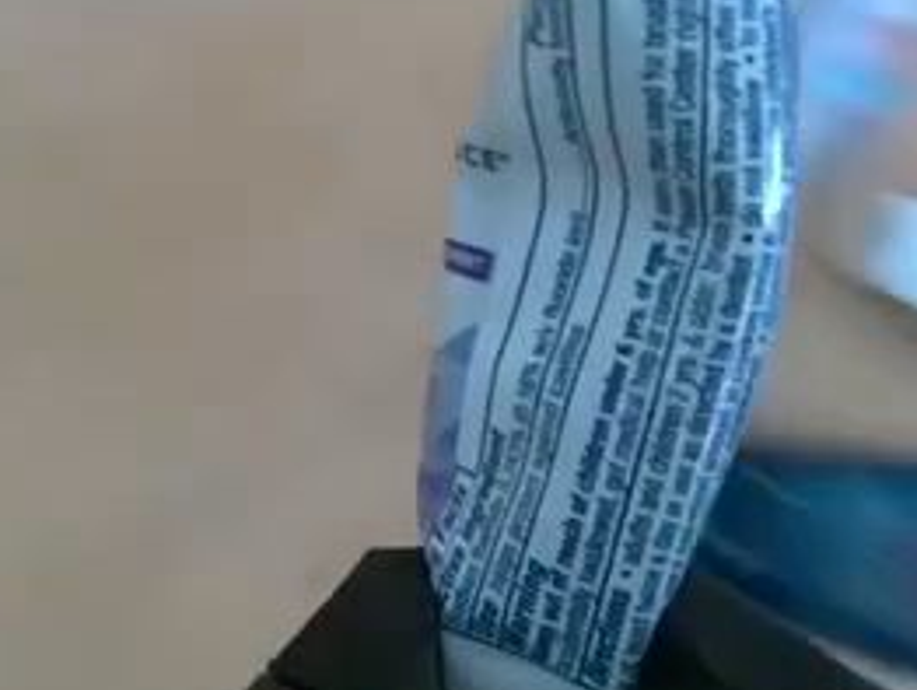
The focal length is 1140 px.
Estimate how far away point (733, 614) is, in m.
0.086
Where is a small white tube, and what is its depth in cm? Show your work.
Location: (610, 260)
Edge pixels: (442, 278), (770, 328)
Apparent size = √((770 − 442)² + (328 − 278)²) = 332 px
True size ≈ 2.5 cm
Depth = focal length × true size ÷ apparent size = 1140 × 2.5 ÷ 332 = 8.6 cm
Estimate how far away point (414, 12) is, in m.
0.167
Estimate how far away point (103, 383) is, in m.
0.160
